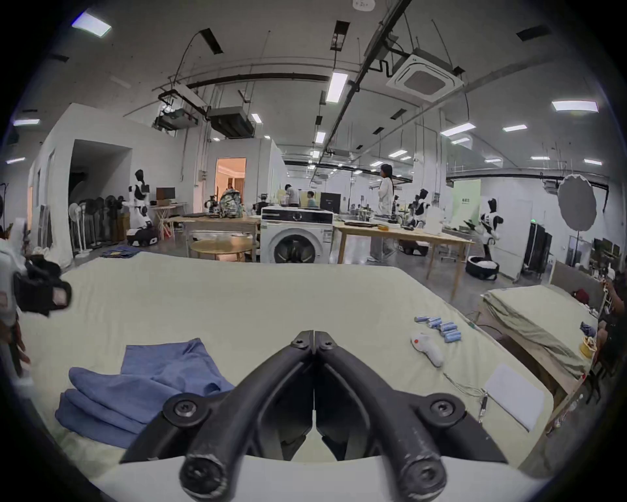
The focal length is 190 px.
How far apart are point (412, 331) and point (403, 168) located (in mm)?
9298

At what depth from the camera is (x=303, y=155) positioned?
8.147m

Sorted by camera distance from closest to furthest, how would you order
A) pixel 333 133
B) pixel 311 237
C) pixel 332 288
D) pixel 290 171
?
pixel 332 288, pixel 311 237, pixel 333 133, pixel 290 171

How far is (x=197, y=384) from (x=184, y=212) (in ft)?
21.043

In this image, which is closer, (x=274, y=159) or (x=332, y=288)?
(x=332, y=288)

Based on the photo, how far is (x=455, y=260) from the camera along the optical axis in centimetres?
373.4

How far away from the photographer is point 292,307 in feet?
1.986

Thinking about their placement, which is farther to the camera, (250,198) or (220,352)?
(250,198)

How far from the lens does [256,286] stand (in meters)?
0.721

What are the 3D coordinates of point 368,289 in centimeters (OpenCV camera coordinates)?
(23.9, 16.7, 78.0)

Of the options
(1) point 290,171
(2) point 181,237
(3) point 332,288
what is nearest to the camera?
(3) point 332,288

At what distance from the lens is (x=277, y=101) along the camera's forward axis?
583.6 cm

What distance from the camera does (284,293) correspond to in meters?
0.692

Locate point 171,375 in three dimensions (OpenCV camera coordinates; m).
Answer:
(-0.303, 0.265, 0.257)

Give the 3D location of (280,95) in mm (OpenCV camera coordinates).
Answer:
(-1259, -5934, 5402)

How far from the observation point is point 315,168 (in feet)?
25.086

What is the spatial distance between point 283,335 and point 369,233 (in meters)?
1.275

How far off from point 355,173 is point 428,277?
635.6 centimetres

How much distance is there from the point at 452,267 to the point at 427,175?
380.0cm

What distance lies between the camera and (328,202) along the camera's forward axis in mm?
7699

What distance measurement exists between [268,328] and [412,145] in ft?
28.321

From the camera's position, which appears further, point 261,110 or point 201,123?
point 261,110

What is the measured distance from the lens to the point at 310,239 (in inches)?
59.33
